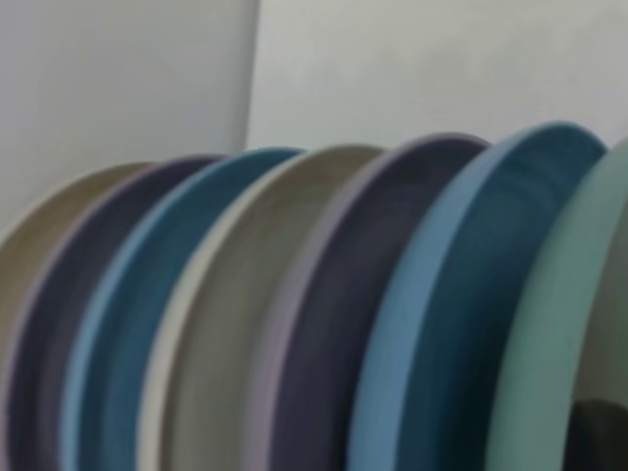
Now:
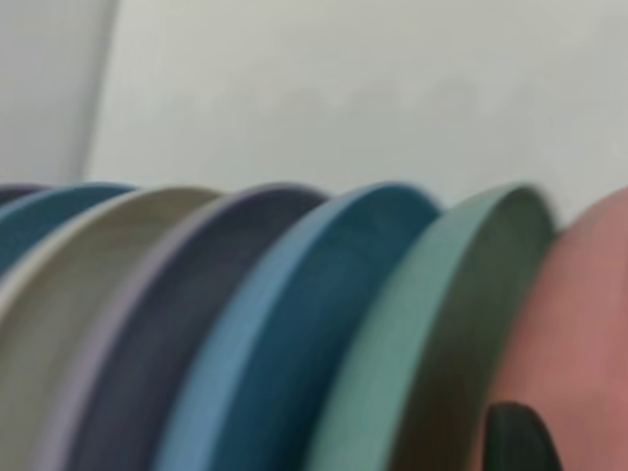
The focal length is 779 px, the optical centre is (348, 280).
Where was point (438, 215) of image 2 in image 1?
[603, 152]
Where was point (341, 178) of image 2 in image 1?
[493, 128]
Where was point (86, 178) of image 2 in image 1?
[248, 147]
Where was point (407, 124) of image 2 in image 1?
[560, 66]
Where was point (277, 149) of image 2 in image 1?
[427, 104]
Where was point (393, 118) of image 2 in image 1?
[545, 61]
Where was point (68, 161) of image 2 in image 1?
[231, 134]
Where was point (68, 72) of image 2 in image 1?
[226, 49]
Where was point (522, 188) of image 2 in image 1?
out of view
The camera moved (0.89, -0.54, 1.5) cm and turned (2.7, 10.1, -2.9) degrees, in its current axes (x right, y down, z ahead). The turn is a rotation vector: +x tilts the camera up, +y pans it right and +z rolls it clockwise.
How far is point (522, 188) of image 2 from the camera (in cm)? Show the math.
Match in image 1: out of view, so can't triangulate
Depth by eye ≈ 21.5 cm
